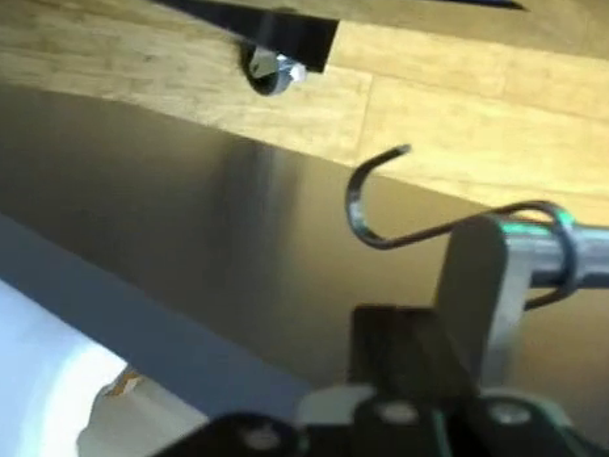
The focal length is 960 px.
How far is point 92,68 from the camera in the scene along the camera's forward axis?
1035 millimetres

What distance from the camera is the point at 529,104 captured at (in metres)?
1.555

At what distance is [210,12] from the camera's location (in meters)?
0.969

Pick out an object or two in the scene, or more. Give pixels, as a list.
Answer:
- metal S-hook (357,212)

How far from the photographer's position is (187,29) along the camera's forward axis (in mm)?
1102

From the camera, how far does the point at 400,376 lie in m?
0.141

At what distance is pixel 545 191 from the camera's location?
164.4 centimetres

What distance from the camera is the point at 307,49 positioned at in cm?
107.4

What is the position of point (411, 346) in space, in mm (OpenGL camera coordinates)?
(16, -18, -151)

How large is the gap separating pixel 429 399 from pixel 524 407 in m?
0.013

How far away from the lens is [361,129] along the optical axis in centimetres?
132.9

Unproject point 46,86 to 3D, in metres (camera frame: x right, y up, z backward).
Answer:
(-0.274, 0.151, -1.004)
